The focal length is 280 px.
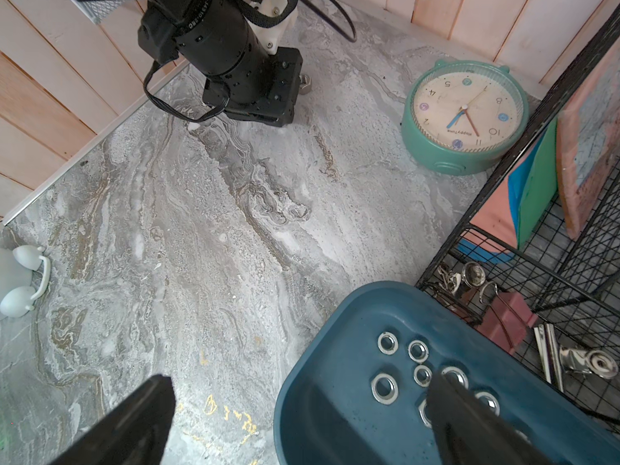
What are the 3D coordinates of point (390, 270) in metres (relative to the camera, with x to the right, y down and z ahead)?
(0.086, 0.038, 0.303)

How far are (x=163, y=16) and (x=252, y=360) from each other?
28.5 centimetres

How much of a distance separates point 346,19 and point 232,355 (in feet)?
1.543

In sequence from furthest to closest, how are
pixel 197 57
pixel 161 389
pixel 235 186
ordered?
pixel 235 186
pixel 197 57
pixel 161 389

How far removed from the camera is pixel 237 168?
14.66 inches

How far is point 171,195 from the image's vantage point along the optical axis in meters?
0.372

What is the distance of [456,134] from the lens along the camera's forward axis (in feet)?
1.014

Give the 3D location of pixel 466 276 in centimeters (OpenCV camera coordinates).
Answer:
(14.7, 3.9, 26.9)

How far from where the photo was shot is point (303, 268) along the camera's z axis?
0.317m

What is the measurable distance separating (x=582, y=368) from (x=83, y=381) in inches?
19.14

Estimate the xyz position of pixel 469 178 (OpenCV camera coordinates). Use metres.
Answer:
(0.183, -0.059, 0.326)

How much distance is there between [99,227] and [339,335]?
339mm

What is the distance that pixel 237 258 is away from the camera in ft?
1.084

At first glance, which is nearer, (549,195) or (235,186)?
(549,195)

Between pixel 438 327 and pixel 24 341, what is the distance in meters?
0.466

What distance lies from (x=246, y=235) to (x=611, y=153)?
0.386 metres

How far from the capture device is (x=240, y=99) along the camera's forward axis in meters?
0.281

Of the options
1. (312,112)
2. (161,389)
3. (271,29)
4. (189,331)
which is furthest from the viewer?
(312,112)

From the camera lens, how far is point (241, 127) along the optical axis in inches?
15.55

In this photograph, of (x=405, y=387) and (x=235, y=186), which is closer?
(x=405, y=387)

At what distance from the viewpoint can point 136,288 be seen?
334 millimetres

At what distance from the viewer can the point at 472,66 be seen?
328 mm

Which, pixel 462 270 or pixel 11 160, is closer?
pixel 462 270
